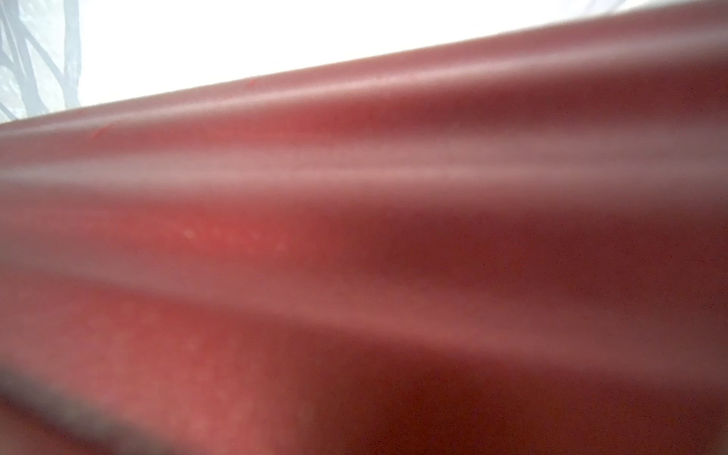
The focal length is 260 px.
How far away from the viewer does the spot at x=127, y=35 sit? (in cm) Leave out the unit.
24.7
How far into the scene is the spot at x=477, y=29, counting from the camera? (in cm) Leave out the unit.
17.3
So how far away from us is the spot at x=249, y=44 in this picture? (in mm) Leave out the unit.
219
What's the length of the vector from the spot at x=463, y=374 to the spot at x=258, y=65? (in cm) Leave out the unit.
26.1
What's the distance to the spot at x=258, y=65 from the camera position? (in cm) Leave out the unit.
22.5
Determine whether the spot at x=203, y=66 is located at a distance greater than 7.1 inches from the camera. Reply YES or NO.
YES
